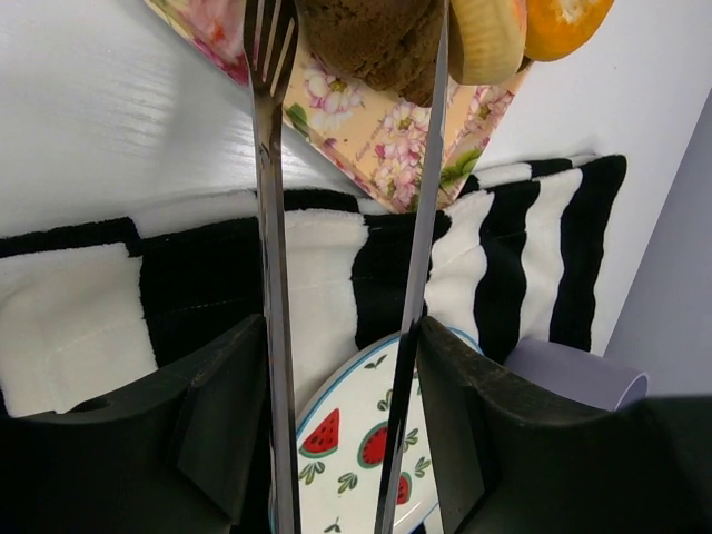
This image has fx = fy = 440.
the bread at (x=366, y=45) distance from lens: 18.1 cm
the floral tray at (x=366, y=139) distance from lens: 24.1 cm
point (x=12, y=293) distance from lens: 15.3 cm
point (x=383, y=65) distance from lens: 19.7 cm
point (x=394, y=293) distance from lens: 28.7 cm
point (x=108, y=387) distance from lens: 19.7 cm
